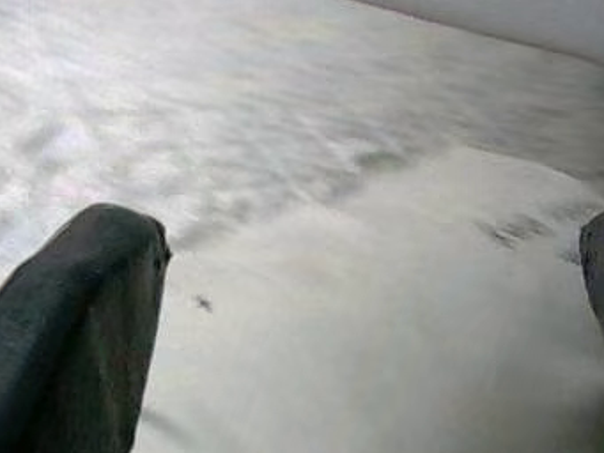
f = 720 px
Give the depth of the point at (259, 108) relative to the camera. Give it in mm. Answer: Approx. 987 millimetres
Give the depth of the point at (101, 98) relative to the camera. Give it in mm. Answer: Approx. 952 millimetres
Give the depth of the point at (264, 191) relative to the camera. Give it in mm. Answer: Approx. 832 millimetres
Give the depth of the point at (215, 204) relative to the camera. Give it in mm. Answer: Approx. 799 millimetres
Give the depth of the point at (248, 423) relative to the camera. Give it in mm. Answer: Approx. 380 millimetres
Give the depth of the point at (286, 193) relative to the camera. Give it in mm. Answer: Approx. 834 millimetres
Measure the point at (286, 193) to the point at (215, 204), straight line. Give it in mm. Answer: Approx. 86 millimetres
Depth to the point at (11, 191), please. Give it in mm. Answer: Approx. 764 millimetres
